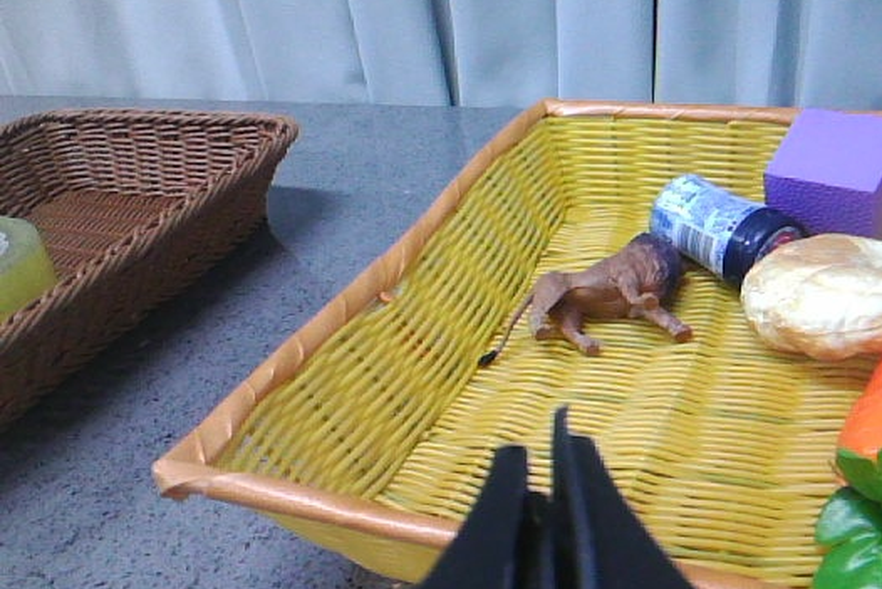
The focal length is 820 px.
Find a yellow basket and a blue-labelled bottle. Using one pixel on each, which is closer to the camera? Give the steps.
Yellow basket: pixel (359, 437), depth ≈ 34.2 cm
Blue-labelled bottle: pixel (716, 227), depth ≈ 44.7 cm
Comparison: 34.2 < 44.7
Closer to the camera: yellow basket
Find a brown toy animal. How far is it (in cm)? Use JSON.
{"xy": [631, 282], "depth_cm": 42.9}
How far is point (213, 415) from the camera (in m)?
0.293
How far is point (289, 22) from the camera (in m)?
0.793
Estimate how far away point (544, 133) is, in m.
0.552
